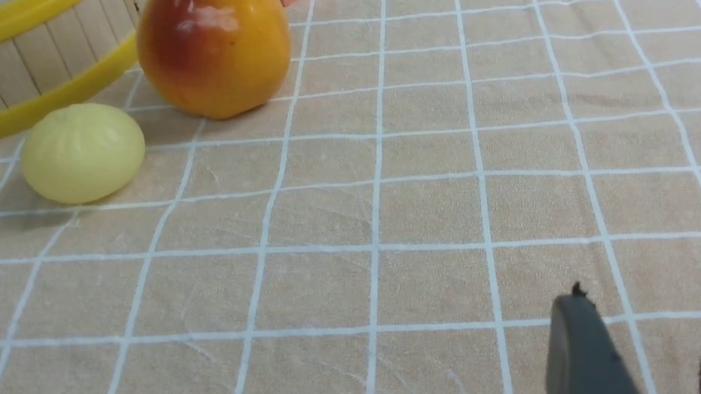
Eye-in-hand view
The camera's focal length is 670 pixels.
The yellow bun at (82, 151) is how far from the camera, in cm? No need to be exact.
Approximately 32 centimeters
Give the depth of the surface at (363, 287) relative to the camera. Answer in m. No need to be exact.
Approximately 0.27 meters
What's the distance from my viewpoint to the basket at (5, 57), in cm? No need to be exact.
Approximately 36 centimeters
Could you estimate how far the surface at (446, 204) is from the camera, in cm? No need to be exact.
Approximately 30 centimeters
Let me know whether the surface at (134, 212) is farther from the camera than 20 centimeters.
Yes
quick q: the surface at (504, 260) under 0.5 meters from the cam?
Yes
